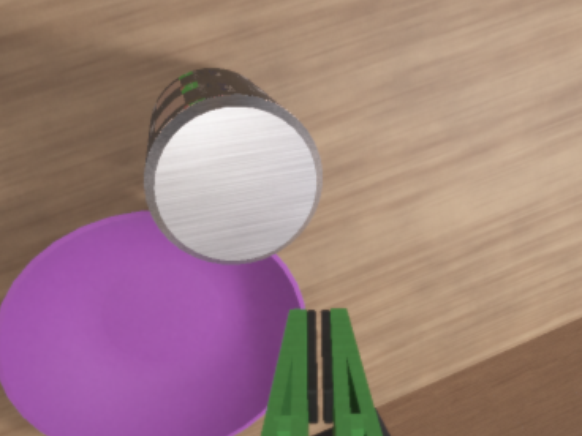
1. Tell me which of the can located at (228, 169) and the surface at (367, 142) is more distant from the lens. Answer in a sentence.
The surface at (367, 142), it's more distant.
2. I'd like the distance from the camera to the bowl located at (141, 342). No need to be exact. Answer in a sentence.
That's 34cm.
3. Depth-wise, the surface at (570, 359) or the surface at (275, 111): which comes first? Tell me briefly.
The surface at (275, 111), it seems.
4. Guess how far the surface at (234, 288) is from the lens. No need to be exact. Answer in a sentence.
I'd say 34cm.
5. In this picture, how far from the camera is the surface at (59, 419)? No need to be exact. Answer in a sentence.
The depth is 32cm.
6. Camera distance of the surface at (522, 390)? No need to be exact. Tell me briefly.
138cm from the camera.
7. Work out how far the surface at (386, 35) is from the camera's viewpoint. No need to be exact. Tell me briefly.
31cm or so.
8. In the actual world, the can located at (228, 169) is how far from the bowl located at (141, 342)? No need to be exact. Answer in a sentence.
I'd say 19cm.
